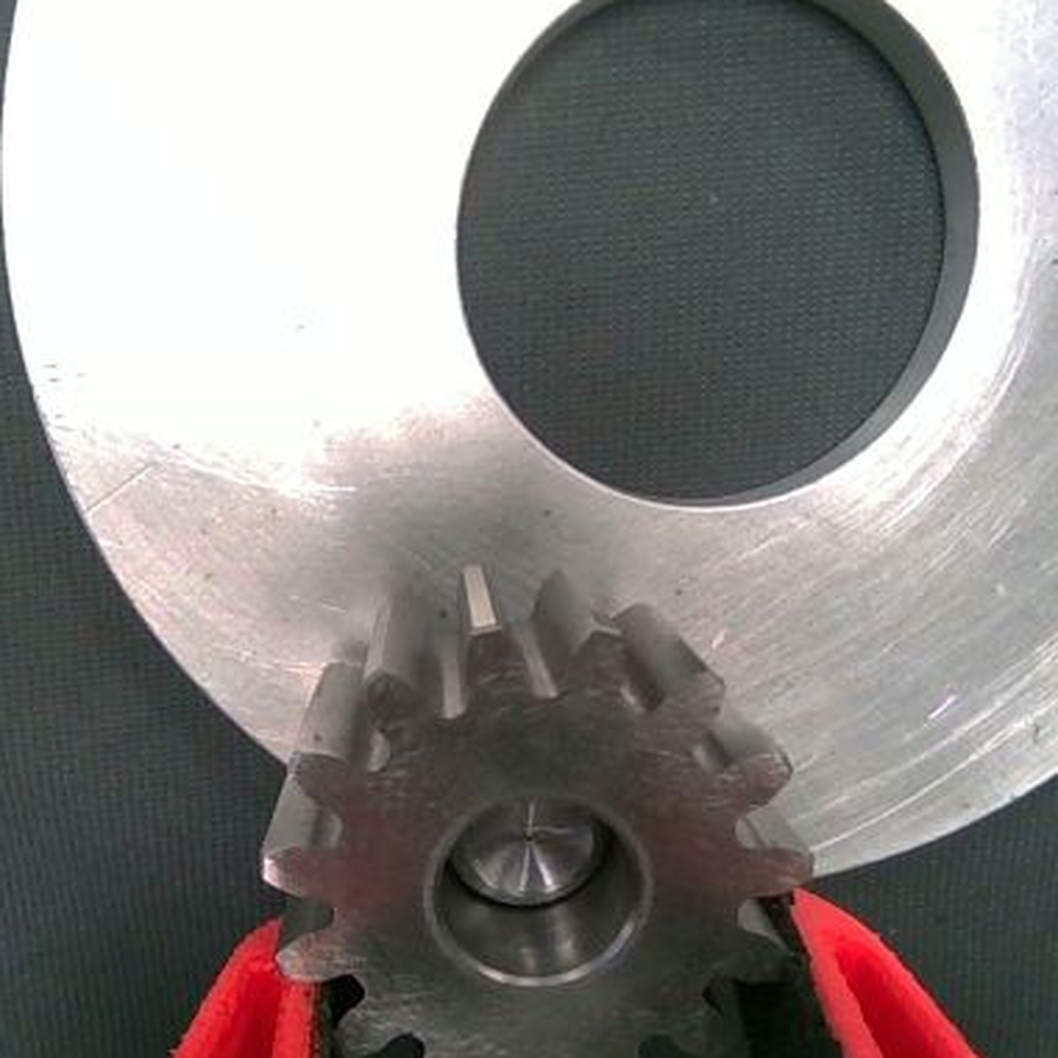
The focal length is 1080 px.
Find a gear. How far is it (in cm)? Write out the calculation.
Location: (524, 836)
Edges: (340, 1039), (708, 671)
Size in the image = sqrt((708 - 340)^2 + (1039 - 671)^2) = 520 px
True size: about 3.9 cm
Depth = focal length * true size / size in the image = 1080 * 3.9 / 520 = 8.1 cm
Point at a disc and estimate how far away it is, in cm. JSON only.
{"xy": [970, 594], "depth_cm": 11.4}
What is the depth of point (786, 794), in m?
0.118
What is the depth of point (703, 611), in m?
0.114
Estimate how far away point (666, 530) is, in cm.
11.2
